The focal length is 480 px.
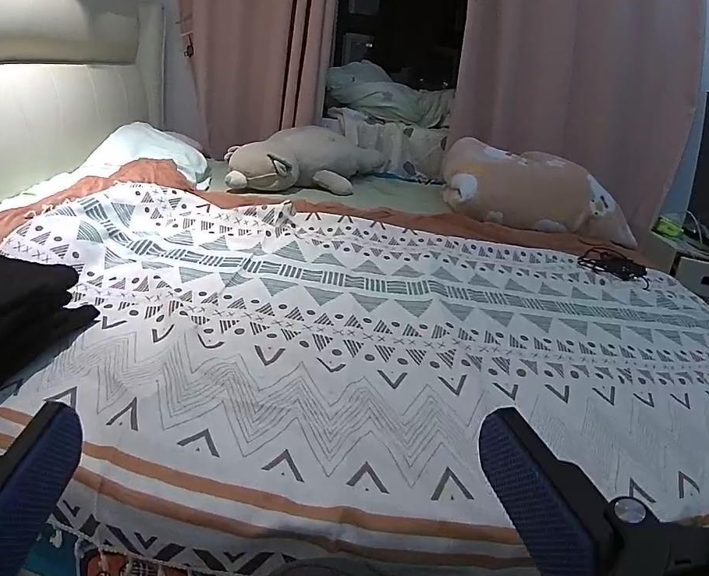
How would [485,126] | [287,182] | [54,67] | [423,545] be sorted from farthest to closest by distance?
1. [485,126]
2. [287,182]
3. [54,67]
4. [423,545]

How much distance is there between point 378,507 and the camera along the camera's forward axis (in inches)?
14.96

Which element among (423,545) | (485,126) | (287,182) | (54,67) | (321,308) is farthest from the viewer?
(485,126)

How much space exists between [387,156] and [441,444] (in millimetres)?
1577

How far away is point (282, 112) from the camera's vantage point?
5.760 ft

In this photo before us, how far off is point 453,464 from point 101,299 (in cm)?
52.7

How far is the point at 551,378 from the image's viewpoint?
0.617m

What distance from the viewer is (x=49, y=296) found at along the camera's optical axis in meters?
0.481

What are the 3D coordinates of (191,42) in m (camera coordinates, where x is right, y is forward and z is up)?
(-0.610, 1.629, 0.966)

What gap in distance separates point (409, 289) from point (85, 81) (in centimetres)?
112.3

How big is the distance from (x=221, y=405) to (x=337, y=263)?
0.497 metres

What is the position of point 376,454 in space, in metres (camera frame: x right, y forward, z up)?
(0.024, 0.440, -0.158)

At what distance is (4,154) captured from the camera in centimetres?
84.1

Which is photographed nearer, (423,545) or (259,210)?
(423,545)

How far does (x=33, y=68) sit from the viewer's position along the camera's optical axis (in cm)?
91.4

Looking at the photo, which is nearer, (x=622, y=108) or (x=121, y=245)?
(x=121, y=245)

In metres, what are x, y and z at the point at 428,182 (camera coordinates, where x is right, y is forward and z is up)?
(0.303, 1.881, 0.417)

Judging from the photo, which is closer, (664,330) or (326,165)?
(664,330)

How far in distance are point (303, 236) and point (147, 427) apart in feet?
2.275

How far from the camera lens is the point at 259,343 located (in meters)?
0.594

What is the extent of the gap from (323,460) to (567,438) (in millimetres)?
289

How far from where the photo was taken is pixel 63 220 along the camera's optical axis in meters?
0.736

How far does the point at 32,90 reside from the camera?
0.922m
